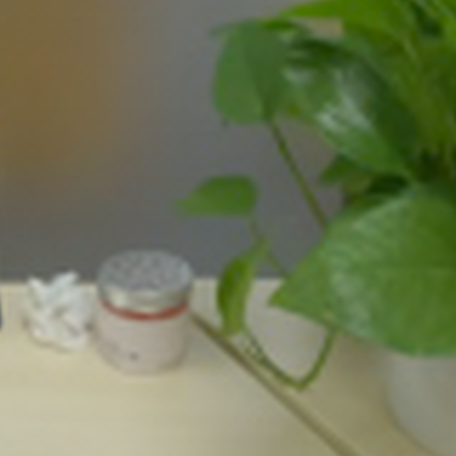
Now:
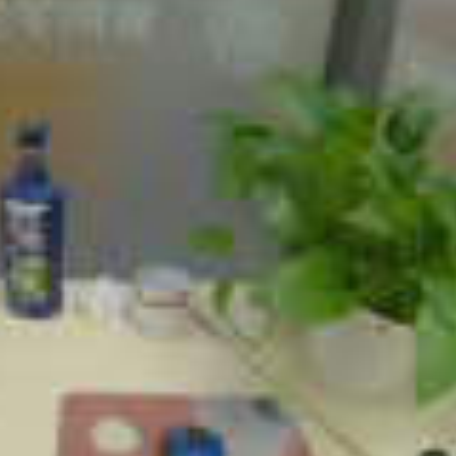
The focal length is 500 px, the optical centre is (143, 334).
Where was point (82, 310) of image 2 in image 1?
[28, 326]
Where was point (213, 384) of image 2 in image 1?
[228, 453]
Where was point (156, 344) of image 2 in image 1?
[139, 380]
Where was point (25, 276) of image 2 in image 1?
out of view
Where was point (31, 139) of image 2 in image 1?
out of view
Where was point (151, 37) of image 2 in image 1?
out of view
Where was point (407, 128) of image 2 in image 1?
out of view
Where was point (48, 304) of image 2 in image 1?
out of view
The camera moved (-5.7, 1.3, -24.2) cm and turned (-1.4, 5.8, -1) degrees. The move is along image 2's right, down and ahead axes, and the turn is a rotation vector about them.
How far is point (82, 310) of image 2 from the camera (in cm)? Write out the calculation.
In image 1: (28, 326)
Lens distortion: small
Corrected for the turn = (28, 326) rotated by (1.4, -5.8, 1) degrees = (-27, 311)
Disparity in x = -27 - 82 = -109 px
Pixels from centre = -27 - 143 = -170 px
Depth = (focal length × move right - pixels from centre × move ahead) / disparity = (500 × (-5.7) - (-170) × (-24.2)) / (-109) = (-2850 - 4114) / (-109) = -6964 / (-109) = 63.9 cm
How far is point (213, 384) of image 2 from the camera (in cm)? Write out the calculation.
In image 1: (228, 453)
Lens distortion: small
Corrected for the turn = (228, 453) rotated by (1.4, -5.8, 1) degrees = (174, 440)
Disparity in y = 440 - 384 = 56 px
Pixels from centre = 440 - 334 = 106 px
Depth = (focal length × move down - pixels from centre × move ahead) / disparity = (500 × 1.3 - 106 × (-24.2)) / 56 = (650 - (-2565.2)) / 56 = 3215.2 / 56 = 57.4 cm
